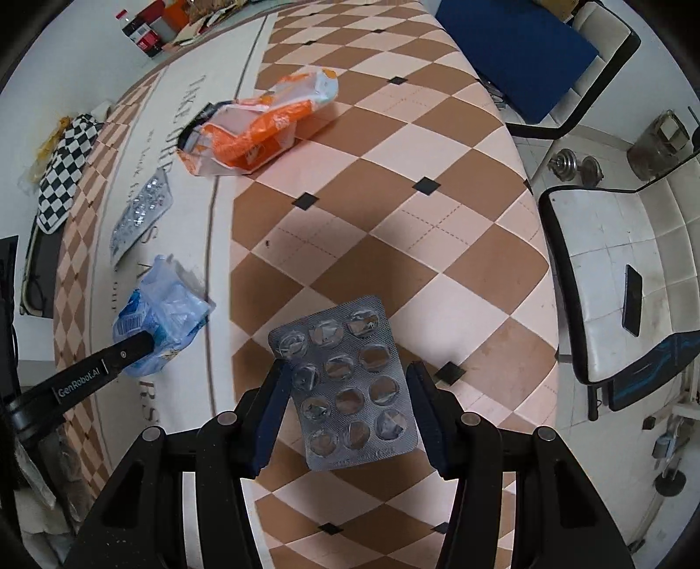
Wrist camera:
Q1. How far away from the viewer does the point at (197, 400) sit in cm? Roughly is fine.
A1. 17 cm

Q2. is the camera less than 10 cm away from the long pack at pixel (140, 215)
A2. No

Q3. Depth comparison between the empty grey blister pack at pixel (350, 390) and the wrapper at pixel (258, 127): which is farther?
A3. The wrapper

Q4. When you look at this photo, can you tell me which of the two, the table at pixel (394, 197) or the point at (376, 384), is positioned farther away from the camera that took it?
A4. The table at pixel (394, 197)

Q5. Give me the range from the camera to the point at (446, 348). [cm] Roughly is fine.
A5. 15 cm

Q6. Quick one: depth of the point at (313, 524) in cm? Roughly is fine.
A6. 14 cm

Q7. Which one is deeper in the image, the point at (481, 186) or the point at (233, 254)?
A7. The point at (233, 254)

